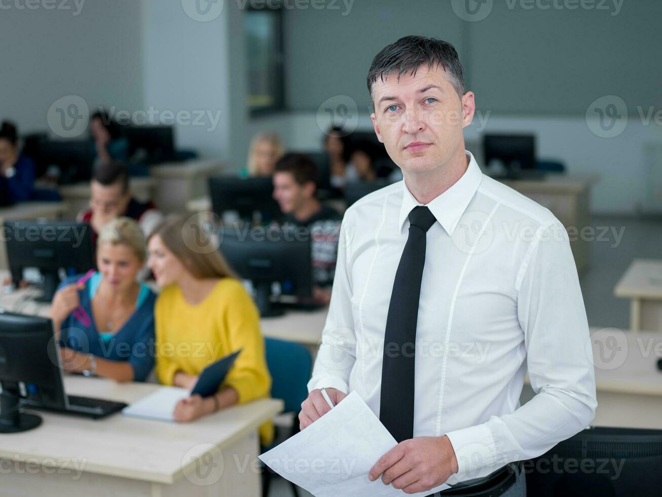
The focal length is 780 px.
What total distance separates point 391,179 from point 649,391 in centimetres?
420

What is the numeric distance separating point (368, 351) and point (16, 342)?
4.55 ft

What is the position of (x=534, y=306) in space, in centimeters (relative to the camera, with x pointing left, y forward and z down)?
(-34, 130, 10)

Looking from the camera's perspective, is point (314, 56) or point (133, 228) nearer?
point (133, 228)

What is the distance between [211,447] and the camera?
2.28m

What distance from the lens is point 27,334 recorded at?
2.39m

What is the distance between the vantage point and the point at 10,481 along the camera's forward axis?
2.42 m

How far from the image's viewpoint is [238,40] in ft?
29.0

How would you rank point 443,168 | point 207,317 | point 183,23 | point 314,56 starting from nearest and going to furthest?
1. point 443,168
2. point 207,317
3. point 183,23
4. point 314,56

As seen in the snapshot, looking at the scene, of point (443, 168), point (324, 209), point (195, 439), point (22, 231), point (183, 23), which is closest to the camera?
point (443, 168)

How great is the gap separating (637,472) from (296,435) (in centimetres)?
72

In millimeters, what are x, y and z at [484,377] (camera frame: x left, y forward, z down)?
(-274, 1388, 230)

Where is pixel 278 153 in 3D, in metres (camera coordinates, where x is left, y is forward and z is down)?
(0.42, 6.22, -0.76)

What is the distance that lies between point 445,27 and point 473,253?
8832mm

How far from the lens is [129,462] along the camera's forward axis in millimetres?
2180

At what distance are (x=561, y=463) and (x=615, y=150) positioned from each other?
8473 millimetres

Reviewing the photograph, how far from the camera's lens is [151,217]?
4707 mm

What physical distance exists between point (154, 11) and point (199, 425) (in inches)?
287

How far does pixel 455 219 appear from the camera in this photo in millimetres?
1441

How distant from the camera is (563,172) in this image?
754 cm

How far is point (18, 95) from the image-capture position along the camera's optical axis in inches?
288

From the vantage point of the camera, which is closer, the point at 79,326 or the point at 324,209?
the point at 79,326

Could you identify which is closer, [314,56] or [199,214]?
[199,214]
